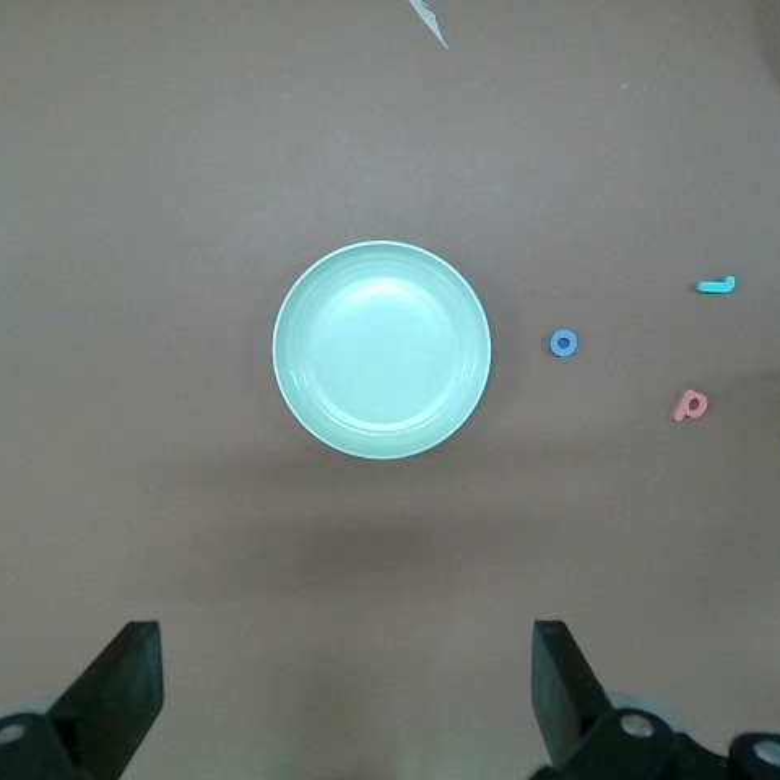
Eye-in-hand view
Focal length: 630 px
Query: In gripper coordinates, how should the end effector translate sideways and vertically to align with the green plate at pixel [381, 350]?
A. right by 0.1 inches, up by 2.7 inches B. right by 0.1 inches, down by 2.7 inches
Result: A
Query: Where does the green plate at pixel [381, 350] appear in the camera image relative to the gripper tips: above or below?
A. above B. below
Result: A
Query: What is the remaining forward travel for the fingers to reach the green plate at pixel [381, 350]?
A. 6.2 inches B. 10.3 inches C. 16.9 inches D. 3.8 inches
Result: C
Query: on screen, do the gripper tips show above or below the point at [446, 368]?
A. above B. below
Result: B
